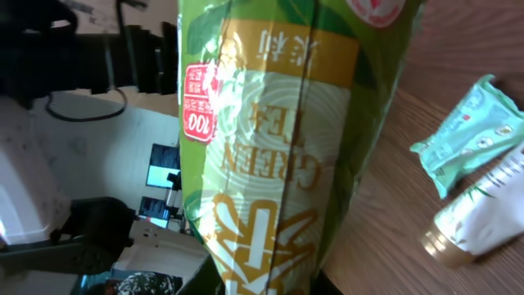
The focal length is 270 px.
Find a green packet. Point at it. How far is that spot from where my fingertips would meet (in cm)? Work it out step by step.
Where the fingertips would meet: at (259, 244), depth ≈ 9.5 cm
Green packet: at (481, 130), depth ≈ 26.5 cm
Ahead = object depth − fingertip depth = 26.5 − 9.5 = 17.0 cm
Right of the fingertips ≈ 22.4 cm
Down from the fingertips ≈ -5.1 cm
Total distance = √(ahead² + right² + down²) = √(17.0² + 22.4² + (-5.1)²) = 28.6 cm
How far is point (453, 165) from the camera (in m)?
0.285
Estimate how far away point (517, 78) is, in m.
0.272
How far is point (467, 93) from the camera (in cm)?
31.4
